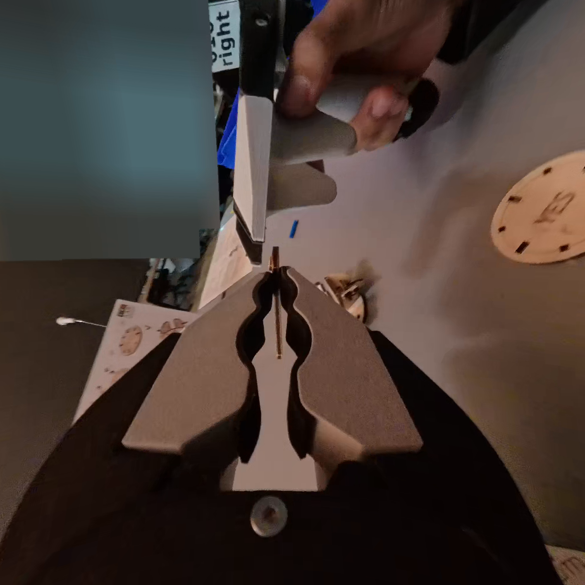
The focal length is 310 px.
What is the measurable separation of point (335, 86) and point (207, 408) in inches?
7.62

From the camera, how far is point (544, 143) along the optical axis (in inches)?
6.59

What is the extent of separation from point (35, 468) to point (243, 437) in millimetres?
399

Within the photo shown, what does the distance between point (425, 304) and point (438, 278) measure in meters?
0.017

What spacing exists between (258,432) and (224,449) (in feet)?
0.815

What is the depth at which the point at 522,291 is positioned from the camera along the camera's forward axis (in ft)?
0.493

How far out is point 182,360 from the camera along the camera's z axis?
8.2 cm

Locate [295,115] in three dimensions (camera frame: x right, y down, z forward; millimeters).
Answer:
(0, -86, 158)

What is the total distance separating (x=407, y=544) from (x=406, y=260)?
190 mm

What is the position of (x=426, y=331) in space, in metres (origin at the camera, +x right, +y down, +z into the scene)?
(0.077, 0.023, 0.185)

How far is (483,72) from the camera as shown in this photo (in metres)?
0.219

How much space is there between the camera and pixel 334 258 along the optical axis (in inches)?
11.68

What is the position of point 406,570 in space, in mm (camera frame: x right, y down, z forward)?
(16, 40, 44)

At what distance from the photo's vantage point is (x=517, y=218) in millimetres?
162

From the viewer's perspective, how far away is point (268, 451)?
280 mm

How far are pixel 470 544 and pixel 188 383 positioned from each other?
62mm

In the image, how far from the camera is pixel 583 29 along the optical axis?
0.172 meters

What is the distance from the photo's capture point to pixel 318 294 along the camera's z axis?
115 millimetres
